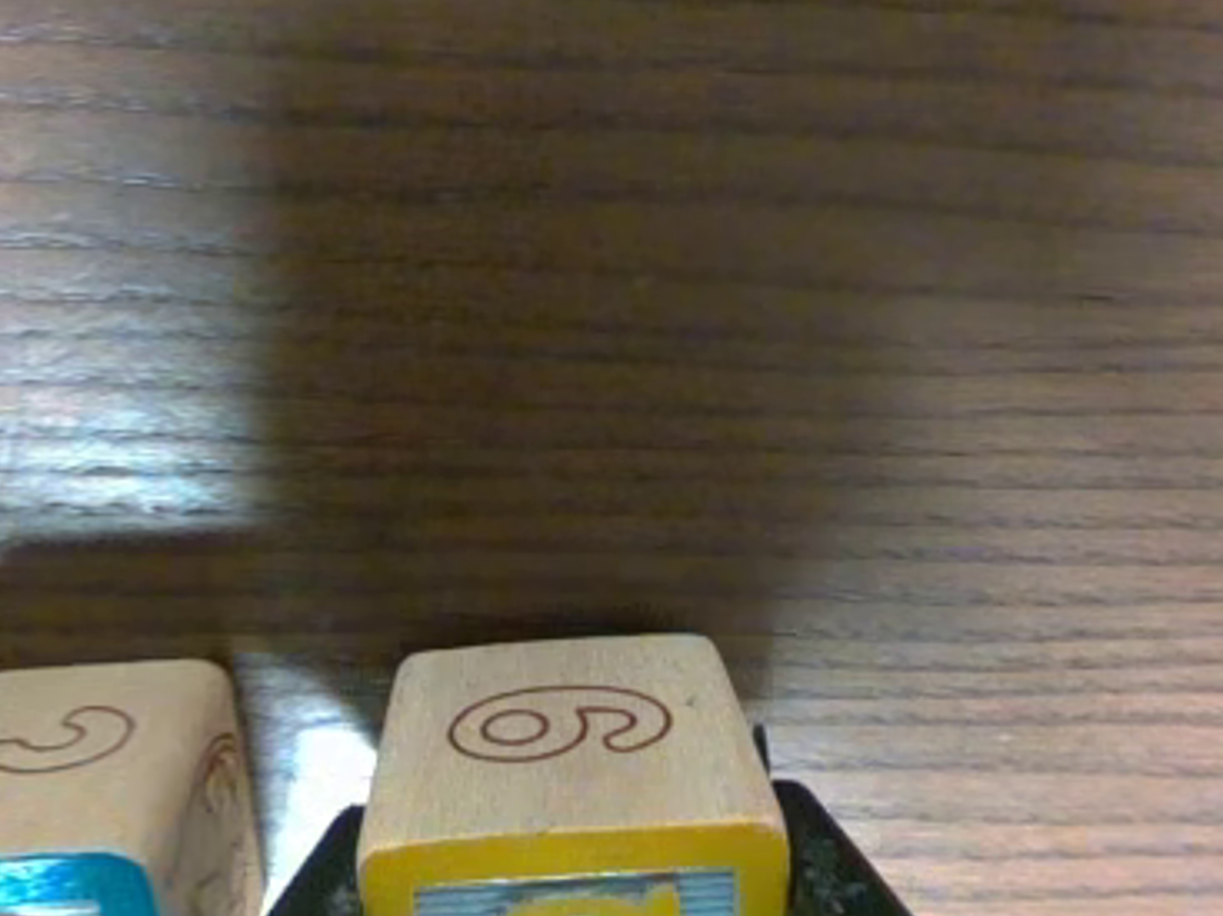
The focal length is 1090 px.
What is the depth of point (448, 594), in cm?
10.3
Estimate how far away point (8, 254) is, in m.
0.09
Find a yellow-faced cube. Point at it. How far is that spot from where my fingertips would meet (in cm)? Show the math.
Where the fingertips would meet: pixel (547, 898), depth: about 9.5 cm
Yellow-faced cube: pixel (571, 837), depth: about 7.5 cm
Forward = object depth - fingertip depth = 7.5 - 9.5 = -2.0 cm
Right of the fingertips: about 0.2 cm
Down from the fingertips: about -1.1 cm
Total distance = sqrt(forward^2 + right^2 + down^2) = sqrt((-2.0)^2 + 0.2^2 + (-1.1)^2) = 2.3 cm
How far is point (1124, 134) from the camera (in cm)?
9.4
